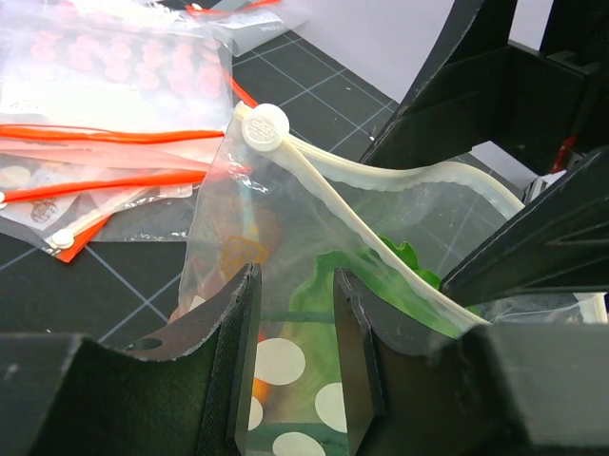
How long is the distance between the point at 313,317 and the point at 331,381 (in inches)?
1.32

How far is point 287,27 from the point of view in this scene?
70.6 centimetres

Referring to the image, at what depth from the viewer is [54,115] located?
406 millimetres

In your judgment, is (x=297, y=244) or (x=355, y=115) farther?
(x=355, y=115)

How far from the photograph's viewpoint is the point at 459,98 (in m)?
0.167

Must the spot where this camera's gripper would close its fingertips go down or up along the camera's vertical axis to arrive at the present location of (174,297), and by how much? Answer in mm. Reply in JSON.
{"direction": "down", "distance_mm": 45}

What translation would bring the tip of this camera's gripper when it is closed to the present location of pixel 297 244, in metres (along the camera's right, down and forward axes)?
(0.000, -0.012, 0.003)

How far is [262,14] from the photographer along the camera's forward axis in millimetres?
668

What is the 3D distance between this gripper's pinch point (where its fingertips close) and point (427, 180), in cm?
8.1

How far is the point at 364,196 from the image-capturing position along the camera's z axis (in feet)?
0.549

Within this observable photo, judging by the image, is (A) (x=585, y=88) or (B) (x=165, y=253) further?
(B) (x=165, y=253)

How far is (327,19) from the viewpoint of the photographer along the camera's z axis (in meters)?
0.732

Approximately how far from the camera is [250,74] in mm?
593

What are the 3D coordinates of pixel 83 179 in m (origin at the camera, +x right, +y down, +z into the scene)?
(-0.229, -0.053, 0.382)

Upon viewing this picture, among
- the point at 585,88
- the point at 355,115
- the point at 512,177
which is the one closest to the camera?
the point at 585,88

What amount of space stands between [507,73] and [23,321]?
0.373 meters

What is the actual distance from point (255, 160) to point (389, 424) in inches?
3.93

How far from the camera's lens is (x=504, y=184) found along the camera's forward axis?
0.651 m

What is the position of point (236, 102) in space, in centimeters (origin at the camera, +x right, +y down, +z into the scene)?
(-9.9, -18.3, 53.3)

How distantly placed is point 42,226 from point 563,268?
39.5 centimetres

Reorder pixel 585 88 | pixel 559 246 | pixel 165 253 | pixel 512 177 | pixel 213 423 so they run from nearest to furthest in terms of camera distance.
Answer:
pixel 213 423
pixel 559 246
pixel 585 88
pixel 165 253
pixel 512 177

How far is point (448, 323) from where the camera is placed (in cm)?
12.9

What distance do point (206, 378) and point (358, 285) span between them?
6.4 centimetres

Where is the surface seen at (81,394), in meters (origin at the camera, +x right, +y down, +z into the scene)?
(-0.020, 0.015, 0.034)

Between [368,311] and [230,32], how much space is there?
61.1 centimetres

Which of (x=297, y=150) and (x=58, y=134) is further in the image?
(x=58, y=134)

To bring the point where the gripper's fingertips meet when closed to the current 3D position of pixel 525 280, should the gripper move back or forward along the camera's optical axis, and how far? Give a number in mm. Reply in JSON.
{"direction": "back", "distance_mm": 22}
